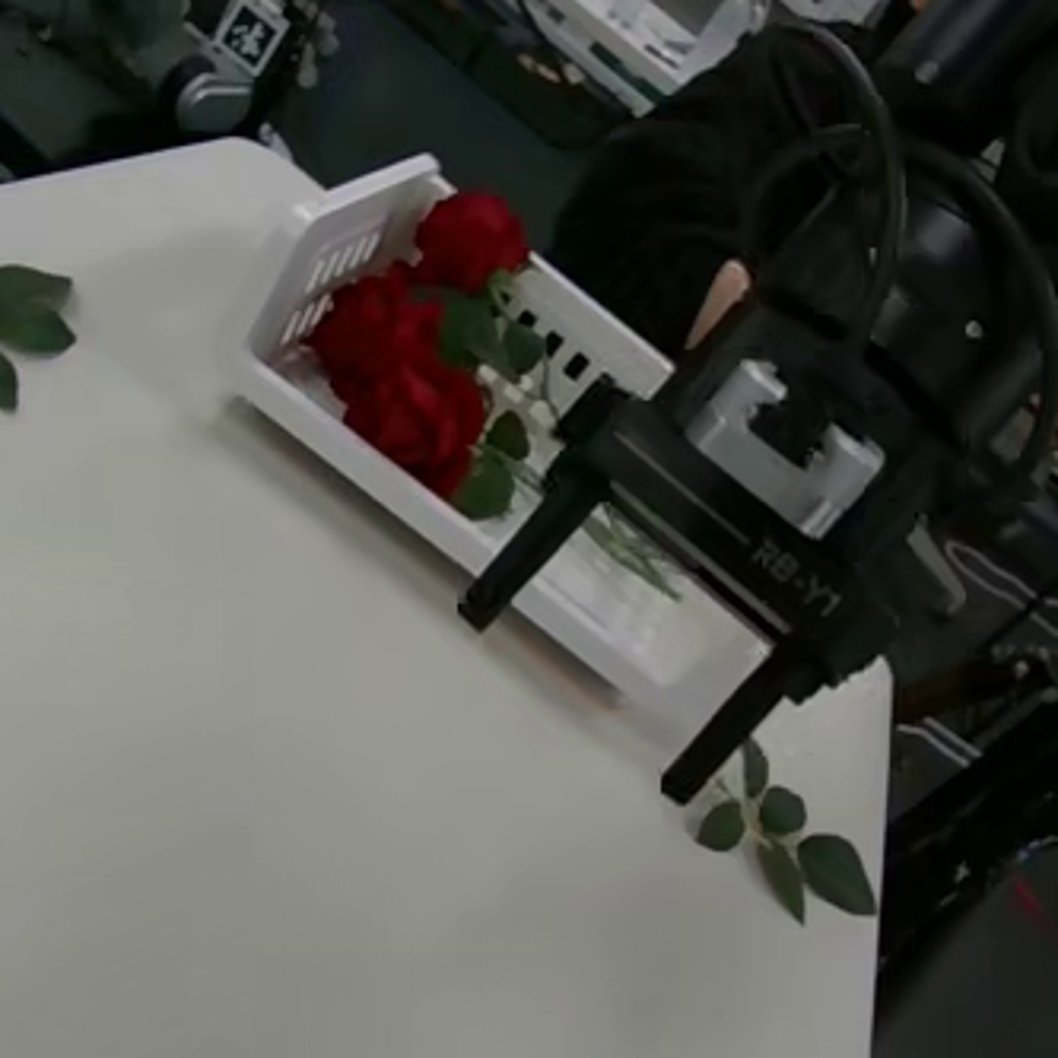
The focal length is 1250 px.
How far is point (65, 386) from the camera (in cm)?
68.6
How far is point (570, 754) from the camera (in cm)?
72.0
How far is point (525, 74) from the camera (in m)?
4.309
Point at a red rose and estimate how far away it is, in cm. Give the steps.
Location: (468, 243)
Opposite edges: (418, 273), (513, 215)
Size in pixels = √((513 − 418)² + (273 − 215)²) = 111 px
Actual size ≈ 7.5 cm
Distance from the camera = focal length × actual size / size in pixels = 1250 × 7.5 / 111 = 84.5 cm
